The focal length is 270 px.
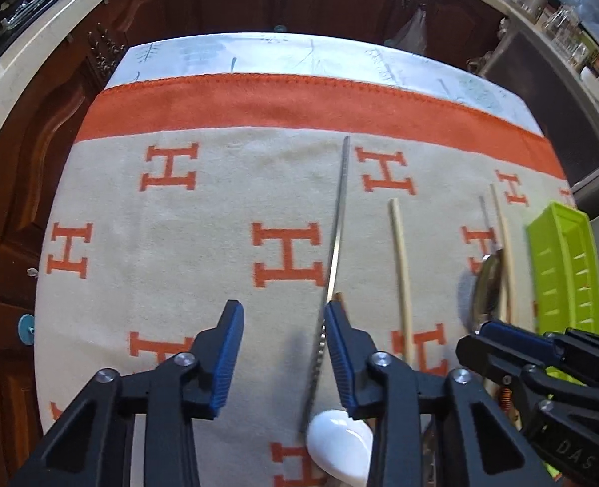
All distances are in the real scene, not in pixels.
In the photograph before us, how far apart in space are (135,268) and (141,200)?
52 millimetres

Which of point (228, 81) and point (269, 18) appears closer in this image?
point (228, 81)

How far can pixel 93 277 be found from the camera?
15.4cm

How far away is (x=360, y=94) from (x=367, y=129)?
1.94 inches

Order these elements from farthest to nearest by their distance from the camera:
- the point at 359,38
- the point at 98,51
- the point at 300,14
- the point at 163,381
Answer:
the point at 359,38 → the point at 300,14 → the point at 98,51 → the point at 163,381

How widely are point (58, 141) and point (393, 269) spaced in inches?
16.29

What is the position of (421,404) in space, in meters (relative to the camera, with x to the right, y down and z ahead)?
(0.038, 0.049, 0.067)

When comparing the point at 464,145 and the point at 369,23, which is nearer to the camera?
the point at 464,145

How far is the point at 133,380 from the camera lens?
67 mm

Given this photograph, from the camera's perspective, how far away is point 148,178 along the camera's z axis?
182 millimetres

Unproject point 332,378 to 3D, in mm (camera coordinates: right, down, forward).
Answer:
(21, 86, 158)

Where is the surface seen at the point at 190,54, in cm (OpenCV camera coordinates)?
(-12.2, -21.7, 24.1)

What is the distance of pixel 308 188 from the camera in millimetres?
197

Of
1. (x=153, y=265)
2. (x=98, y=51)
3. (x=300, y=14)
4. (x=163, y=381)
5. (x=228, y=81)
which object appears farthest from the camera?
(x=300, y=14)

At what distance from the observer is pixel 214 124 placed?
0.673 feet

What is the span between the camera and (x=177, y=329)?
15.4 cm

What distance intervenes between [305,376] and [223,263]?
89 mm

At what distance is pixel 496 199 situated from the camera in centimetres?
22.2

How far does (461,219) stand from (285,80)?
0.687ft

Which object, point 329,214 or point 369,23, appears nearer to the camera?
point 329,214

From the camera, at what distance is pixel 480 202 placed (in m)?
0.219

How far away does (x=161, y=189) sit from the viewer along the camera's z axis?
0.181 meters

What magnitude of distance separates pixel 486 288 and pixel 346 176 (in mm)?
139
